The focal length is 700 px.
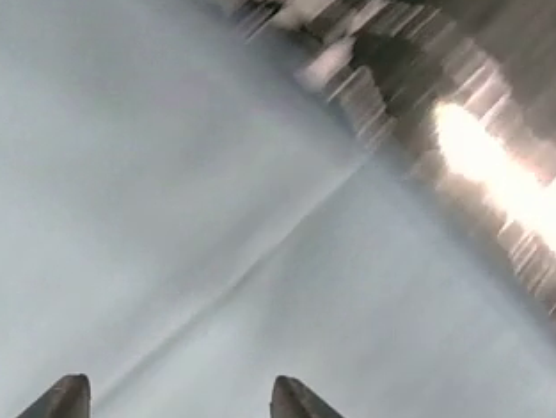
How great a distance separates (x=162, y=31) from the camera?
18.8cm

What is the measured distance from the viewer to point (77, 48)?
19.1 centimetres

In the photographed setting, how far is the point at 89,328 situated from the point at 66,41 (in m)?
0.093

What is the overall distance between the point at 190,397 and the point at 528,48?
5.73 inches

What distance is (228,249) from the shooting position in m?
0.211

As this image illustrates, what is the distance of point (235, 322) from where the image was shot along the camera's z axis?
22.0cm

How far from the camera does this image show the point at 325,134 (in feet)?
0.638

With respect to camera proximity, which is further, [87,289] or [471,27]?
[87,289]

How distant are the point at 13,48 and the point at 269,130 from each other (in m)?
0.074

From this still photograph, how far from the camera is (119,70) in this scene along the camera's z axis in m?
0.192

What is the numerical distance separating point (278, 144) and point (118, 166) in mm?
47

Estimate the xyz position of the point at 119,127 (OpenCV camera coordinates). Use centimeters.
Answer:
(-4.5, -2.3, 19.8)

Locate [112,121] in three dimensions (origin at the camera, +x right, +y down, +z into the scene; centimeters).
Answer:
(-4.7, -2.4, 19.7)

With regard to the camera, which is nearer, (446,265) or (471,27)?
(471,27)

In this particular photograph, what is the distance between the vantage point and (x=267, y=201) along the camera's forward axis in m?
0.204

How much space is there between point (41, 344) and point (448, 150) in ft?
0.476

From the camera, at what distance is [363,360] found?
221mm

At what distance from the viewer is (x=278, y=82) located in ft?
0.625

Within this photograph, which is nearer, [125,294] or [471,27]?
[471,27]

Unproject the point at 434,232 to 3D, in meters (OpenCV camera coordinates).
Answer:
(0.043, 0.007, 0.202)

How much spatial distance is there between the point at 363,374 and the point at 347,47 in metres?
0.101
